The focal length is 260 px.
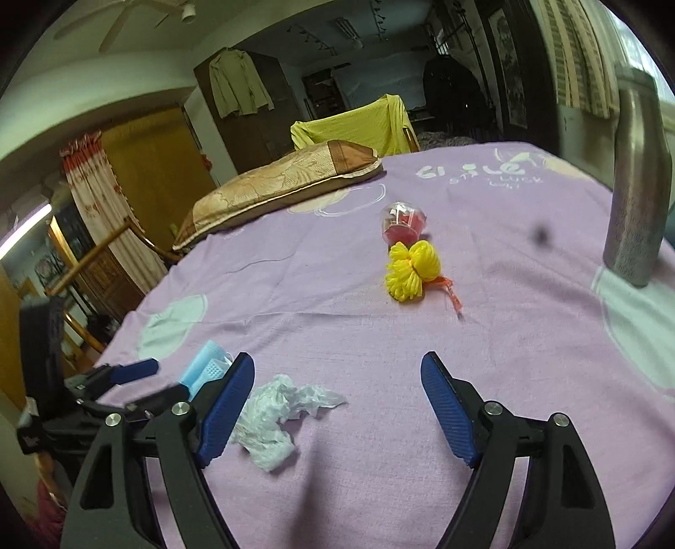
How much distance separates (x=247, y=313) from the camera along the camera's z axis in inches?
11.60

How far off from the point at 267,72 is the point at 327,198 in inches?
110.41

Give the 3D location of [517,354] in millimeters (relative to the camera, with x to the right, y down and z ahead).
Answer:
(125, 46, 146)

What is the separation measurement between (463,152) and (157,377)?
2.504 ft

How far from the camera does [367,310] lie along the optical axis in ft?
0.769

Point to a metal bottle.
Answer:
(637, 190)

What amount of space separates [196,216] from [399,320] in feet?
2.054

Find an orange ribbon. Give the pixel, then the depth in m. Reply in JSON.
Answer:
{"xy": [452, 294], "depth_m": 0.211}

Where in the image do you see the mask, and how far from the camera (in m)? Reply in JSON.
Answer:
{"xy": [206, 369], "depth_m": 0.189}

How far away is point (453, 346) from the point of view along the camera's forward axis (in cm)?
17.5

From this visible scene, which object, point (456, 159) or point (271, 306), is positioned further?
point (456, 159)

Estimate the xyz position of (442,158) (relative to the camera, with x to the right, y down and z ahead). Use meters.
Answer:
(0.250, -0.312, 0.539)

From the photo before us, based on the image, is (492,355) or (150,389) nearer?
(492,355)

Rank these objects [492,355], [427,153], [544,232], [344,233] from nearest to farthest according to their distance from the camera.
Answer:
[492,355] < [544,232] < [344,233] < [427,153]

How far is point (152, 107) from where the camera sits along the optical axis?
1.404m

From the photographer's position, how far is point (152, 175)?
1.559 meters

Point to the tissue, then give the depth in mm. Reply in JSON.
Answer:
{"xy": [278, 409], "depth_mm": 157}

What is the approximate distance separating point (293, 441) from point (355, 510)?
0.216 ft

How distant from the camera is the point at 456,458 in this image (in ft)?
0.371

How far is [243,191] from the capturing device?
594 mm

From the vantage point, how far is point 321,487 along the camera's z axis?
12.3cm
